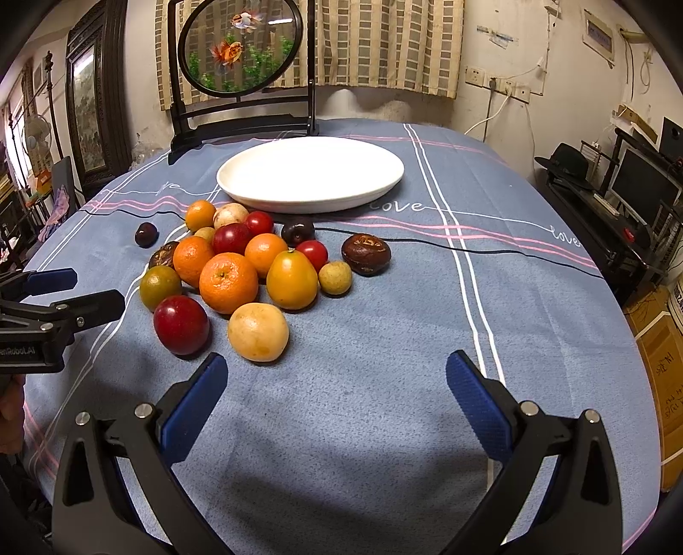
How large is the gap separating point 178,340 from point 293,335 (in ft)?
0.26

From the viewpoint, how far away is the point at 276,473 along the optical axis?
10.9 centimetres

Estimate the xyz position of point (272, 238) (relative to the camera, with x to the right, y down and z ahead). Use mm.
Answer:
(-53, -32, 206)

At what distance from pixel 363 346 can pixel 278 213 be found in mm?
182

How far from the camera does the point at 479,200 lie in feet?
1.01

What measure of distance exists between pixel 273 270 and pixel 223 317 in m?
0.06

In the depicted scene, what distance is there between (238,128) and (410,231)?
1.662 ft

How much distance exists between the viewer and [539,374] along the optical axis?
141 mm

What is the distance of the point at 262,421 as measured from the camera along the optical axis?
0.13 meters

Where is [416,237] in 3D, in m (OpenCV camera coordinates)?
(0.078, -0.041, 0.251)

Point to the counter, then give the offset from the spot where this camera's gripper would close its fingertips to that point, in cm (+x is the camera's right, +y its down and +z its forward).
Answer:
[384, 341], offset (3.0, 0.6, 4.4)

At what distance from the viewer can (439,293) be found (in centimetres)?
20.3

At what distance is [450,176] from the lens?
0.36 m

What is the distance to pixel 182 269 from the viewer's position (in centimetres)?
18.6

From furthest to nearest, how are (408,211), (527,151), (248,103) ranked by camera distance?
(527,151), (248,103), (408,211)

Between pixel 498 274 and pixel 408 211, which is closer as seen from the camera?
pixel 498 274

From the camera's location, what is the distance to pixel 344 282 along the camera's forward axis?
19.6cm

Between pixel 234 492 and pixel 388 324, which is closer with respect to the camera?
pixel 234 492
